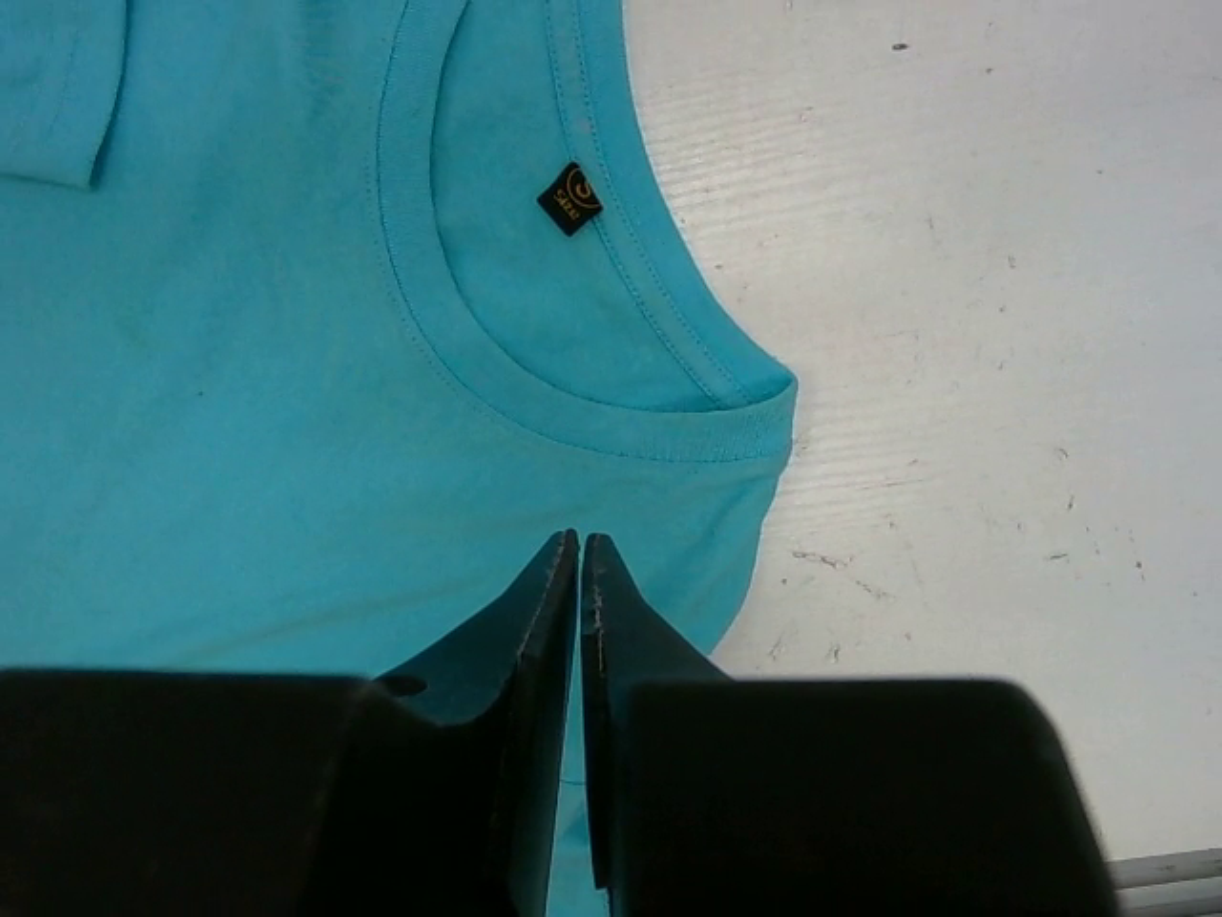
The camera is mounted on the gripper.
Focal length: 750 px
[request] If the hand sits mid-frame, which side of it, left or right, has less room to spare because of the teal t-shirt at (x=319, y=373)?
[reply] left
[request] If you push the teal t-shirt at (x=319, y=373) toward the centre of the photo, on which side of it are you, left or right?
[reply] left
